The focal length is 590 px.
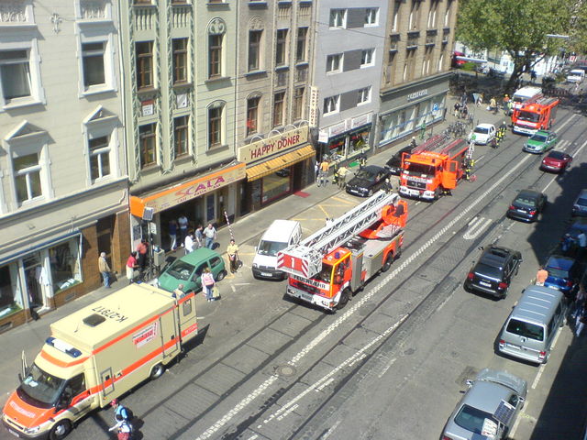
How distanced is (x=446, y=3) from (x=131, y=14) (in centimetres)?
3894

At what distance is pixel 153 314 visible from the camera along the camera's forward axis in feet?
66.6

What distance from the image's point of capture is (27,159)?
23.4m

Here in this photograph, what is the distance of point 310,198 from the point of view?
4050 cm

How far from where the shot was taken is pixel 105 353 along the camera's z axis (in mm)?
18875

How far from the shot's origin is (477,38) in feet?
237

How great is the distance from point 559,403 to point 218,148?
20703 mm

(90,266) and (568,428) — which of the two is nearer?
(568,428)

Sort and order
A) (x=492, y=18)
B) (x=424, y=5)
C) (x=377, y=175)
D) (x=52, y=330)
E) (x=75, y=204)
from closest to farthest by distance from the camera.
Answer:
(x=52, y=330) < (x=75, y=204) < (x=377, y=175) < (x=424, y=5) < (x=492, y=18)

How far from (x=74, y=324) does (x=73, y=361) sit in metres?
1.42

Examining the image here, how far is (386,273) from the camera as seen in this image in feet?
100

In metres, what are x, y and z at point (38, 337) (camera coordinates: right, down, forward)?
(-10.35, 4.79, 24.06)

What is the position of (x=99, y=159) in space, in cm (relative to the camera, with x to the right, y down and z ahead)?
(-858, -270, 2619)

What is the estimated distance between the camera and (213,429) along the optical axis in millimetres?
19203

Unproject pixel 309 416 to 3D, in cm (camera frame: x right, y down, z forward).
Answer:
(54, 663, 1995)

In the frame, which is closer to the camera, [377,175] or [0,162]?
[0,162]

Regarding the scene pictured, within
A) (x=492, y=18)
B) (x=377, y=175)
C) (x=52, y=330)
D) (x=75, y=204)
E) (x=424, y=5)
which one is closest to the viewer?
(x=52, y=330)

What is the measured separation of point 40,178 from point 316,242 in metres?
11.7

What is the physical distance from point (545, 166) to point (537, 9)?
89.0 feet

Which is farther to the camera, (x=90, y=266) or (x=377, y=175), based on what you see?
(x=377, y=175)

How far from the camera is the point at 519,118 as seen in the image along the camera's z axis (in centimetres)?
5891

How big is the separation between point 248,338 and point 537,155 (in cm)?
3872

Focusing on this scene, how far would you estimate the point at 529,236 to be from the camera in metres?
35.8
